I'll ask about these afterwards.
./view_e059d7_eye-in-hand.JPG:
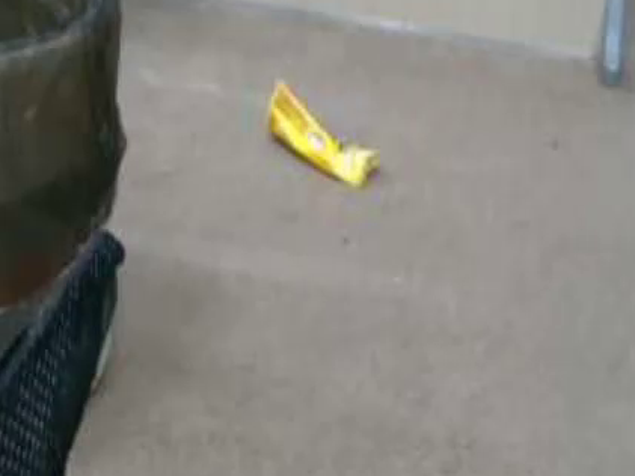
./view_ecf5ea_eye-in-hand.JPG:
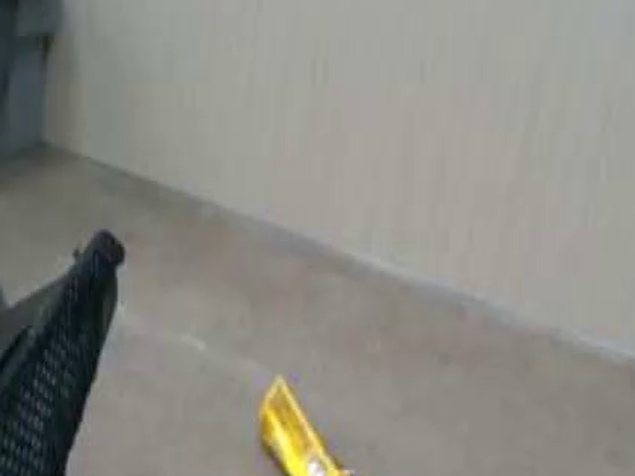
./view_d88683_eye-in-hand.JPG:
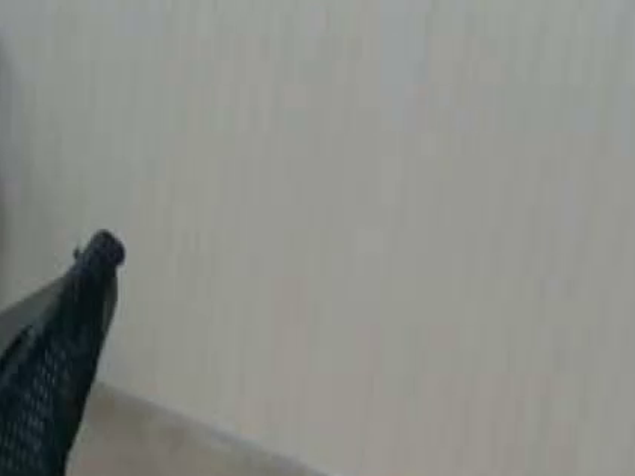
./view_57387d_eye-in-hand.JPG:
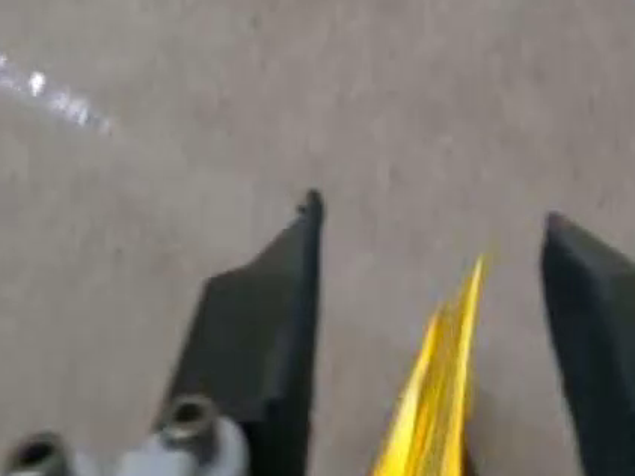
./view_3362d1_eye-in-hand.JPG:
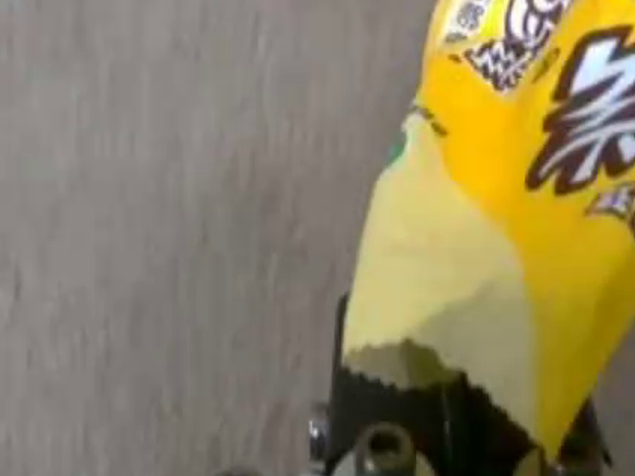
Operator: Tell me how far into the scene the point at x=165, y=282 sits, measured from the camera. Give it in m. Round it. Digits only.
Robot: 0.17
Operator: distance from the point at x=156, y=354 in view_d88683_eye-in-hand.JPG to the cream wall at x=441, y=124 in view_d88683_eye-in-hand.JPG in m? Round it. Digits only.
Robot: 0.50
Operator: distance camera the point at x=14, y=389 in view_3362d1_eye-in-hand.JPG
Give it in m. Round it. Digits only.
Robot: 0.16
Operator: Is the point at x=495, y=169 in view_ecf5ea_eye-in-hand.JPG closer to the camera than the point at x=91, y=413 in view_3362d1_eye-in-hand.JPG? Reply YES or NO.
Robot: NO
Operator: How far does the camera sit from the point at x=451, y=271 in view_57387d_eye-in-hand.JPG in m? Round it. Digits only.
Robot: 0.34
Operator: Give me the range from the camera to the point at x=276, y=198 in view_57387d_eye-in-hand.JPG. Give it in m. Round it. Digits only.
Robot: 0.37
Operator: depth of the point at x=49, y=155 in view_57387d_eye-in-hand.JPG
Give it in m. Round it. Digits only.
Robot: 0.38
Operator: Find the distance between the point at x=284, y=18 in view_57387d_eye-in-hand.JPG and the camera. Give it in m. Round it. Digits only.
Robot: 0.48
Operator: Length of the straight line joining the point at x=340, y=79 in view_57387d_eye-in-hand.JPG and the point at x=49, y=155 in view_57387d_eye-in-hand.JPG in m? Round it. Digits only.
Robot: 0.16
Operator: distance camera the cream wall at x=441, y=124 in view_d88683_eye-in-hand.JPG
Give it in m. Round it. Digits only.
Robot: 0.98
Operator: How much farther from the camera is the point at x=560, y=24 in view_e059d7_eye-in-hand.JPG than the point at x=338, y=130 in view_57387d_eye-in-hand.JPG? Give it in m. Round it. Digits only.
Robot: 1.09
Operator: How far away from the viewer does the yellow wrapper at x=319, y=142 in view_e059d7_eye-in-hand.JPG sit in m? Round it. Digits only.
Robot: 1.05
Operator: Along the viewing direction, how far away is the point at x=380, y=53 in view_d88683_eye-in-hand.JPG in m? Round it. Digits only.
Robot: 1.00
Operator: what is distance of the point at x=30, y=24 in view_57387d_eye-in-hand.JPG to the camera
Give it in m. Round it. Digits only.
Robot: 0.45
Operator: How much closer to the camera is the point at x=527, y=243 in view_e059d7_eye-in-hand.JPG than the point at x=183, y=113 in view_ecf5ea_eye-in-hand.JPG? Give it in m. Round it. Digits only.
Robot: 0.50
